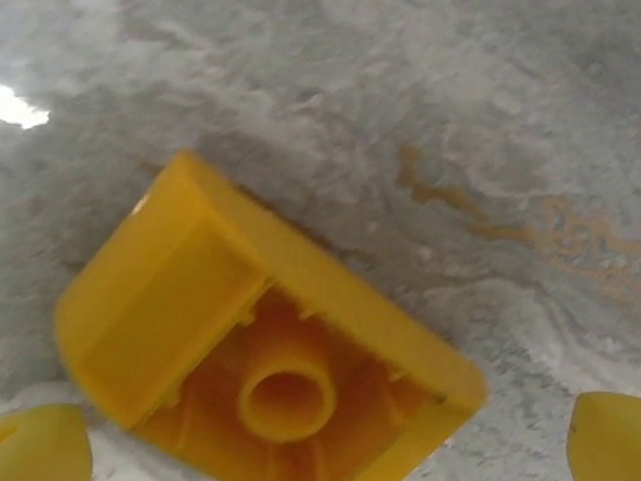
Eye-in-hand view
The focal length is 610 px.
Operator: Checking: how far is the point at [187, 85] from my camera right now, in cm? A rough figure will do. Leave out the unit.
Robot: 9
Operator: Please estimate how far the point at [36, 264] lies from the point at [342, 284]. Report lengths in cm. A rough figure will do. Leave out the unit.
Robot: 5
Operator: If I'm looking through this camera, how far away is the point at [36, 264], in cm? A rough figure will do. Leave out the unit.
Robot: 10
